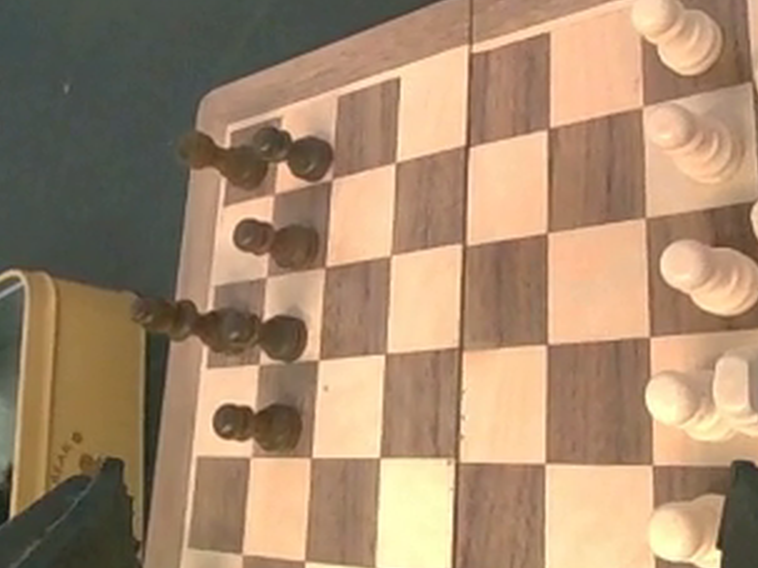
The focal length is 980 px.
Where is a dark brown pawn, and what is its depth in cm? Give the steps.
Pixel: (273, 429)
Edges: (213, 429), (301, 429)
Size in pixels = 301 − 213 = 88 px
Physical size ≈ 2.9 cm
Depth = focal length × physical size / size in pixels = 980 × 2.9 / 88 = 32.3 cm
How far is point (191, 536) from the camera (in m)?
0.34
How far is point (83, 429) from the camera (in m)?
0.39
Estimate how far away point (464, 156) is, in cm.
29.7
